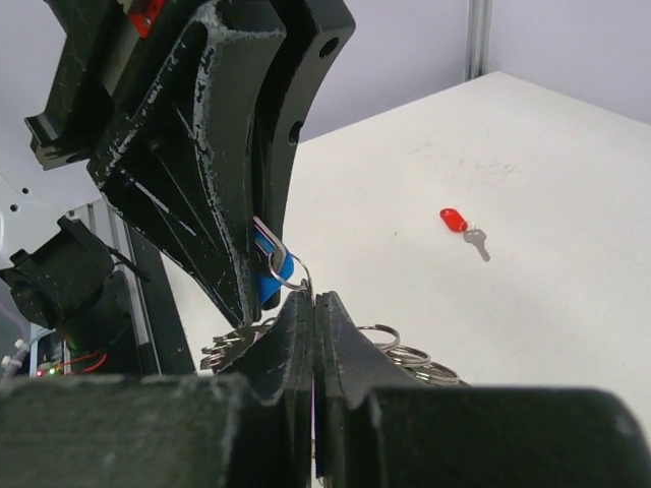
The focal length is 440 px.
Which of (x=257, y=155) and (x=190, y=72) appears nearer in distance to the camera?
(x=190, y=72)

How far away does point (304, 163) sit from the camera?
2.309 feet

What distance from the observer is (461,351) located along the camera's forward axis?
408mm

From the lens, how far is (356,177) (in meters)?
0.651

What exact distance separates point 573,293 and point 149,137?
43.1cm

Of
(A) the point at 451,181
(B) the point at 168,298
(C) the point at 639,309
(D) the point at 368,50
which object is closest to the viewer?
(C) the point at 639,309

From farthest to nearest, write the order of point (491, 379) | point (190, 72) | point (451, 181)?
1. point (451, 181)
2. point (491, 379)
3. point (190, 72)

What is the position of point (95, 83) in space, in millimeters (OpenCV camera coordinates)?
(-71, -49, 133)

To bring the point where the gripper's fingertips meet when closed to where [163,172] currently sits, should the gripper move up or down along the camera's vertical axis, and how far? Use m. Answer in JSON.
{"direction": "up", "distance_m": 0.046}

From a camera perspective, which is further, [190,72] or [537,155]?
[537,155]

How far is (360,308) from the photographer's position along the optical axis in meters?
0.463

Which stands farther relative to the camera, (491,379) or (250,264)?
(491,379)

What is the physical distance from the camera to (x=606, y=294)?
43.1cm

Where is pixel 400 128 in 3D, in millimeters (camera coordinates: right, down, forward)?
(125, -194, 741)

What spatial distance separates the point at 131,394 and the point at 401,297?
44.8 centimetres

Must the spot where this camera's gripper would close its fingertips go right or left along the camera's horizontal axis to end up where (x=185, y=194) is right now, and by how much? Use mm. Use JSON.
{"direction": "left", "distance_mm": 49}

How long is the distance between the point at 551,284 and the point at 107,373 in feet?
1.519

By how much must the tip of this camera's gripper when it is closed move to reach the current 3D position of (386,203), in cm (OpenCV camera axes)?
(8.4, -7.3, 44.3)

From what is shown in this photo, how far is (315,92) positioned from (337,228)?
1.366 feet

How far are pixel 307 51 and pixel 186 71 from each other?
1.41 inches

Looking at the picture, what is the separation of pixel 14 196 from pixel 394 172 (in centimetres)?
46.3

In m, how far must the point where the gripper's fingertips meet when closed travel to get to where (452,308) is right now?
0.327

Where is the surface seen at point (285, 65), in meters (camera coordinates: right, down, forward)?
(-0.012, -0.055, 0.135)

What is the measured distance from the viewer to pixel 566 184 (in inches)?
22.28

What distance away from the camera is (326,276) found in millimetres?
506

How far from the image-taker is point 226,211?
14.8 cm

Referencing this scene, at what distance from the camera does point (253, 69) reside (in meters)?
0.117
